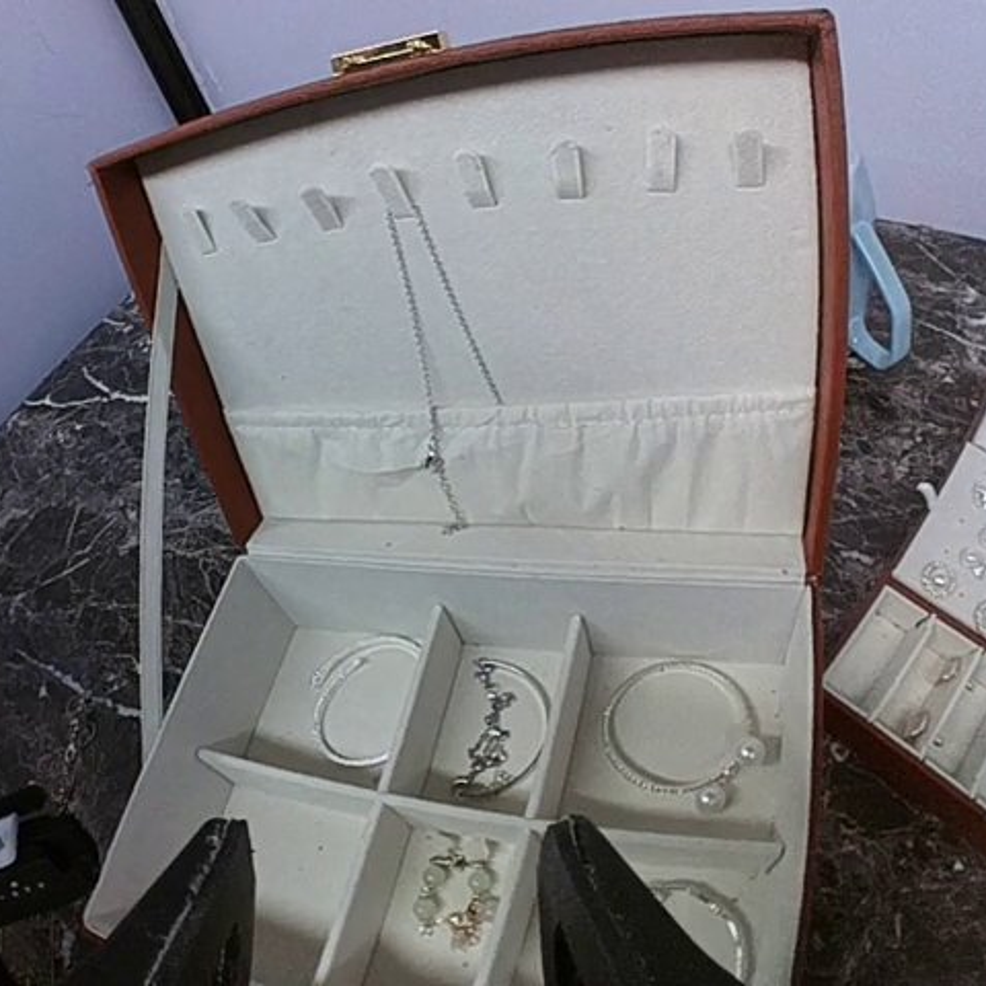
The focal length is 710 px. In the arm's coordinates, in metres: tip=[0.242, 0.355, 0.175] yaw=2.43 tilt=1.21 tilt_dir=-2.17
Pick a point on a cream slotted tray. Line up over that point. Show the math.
Cream slotted tray: pixel (968, 594)
Where the gripper would land: (529, 943)
Gap right in the picture ~ 0.190 m
Gap up in the picture ~ 0.089 m
Picture right, in the arm's axes = (cos(yaw), sin(yaw)) = (cos(2.43), sin(2.43)) = (-0.757, 0.653)
Picture up, in the arm's axes = (-sin(yaw), cos(yaw)) = (-0.653, -0.757)
Move = gap right * picture right + gap up * picture up = 0.190 * (-0.757, 0.653) + 0.089 * (-0.653, -0.757) = (-0.202, 0.057) m
Target = tip + move = (0.242, 0.355) + (-0.202, 0.057) = (0.040, 0.412) m
Distance to move = sqrt((-0.202)**2 + 0.057**2) = 0.210 m
Lined up to begin with (within 0.02 m)? 0.210 >= 0.02, so no
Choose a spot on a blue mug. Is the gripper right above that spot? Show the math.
Blue mug: pixel (902, 325)
Where the gripper would land: (529, 943)
Gap right in the picture ~ 0.225 m
Gap up in the picture ~ 0.224 m
Picture right, in the arm's axes = (cos(yaw), sin(yaw)) = (cos(2.43), sin(2.43)) = (-0.757, 0.653)
Picture up, in the arm's axes = (-sin(yaw), cos(yaw)) = (-0.653, -0.757)
Move = gap right * picture right + gap up * picture up = 0.225 * (-0.757, 0.653) + 0.224 * (-0.653, -0.757) = (-0.317, -0.023) m
Target = tip + move = (0.242, 0.355) + (-0.317, -0.023) = (-0.075, 0.332) m
Distance to move = sqrt((-0.317)**2 + (-0.023)**2) = 0.318 m
Lined up (within 0.02 m)? 0.318 >= 0.02, so no
